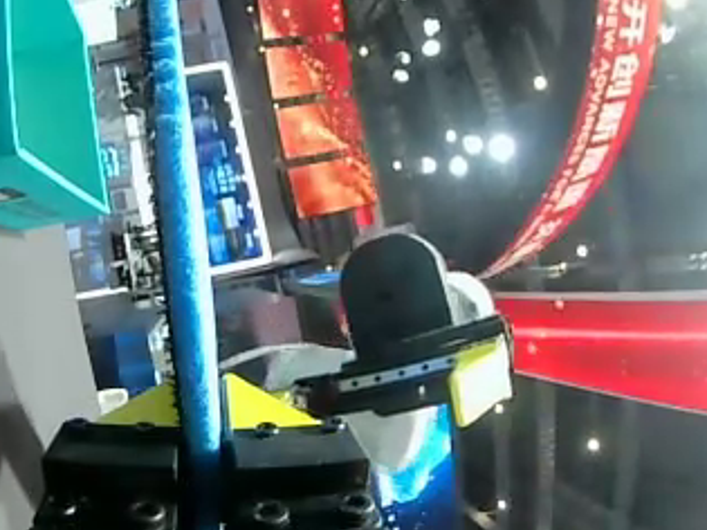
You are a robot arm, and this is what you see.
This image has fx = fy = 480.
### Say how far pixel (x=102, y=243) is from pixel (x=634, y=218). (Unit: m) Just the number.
6.04

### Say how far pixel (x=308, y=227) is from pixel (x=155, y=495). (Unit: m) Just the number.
6.58

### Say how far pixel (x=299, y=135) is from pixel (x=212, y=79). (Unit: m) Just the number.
1.47

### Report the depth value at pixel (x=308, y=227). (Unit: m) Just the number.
6.60

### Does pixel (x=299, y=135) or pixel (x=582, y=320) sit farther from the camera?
pixel (x=299, y=135)

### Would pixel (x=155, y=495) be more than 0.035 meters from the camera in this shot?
yep

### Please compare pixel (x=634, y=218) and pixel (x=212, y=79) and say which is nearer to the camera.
pixel (x=634, y=218)

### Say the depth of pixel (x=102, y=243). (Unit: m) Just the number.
5.23

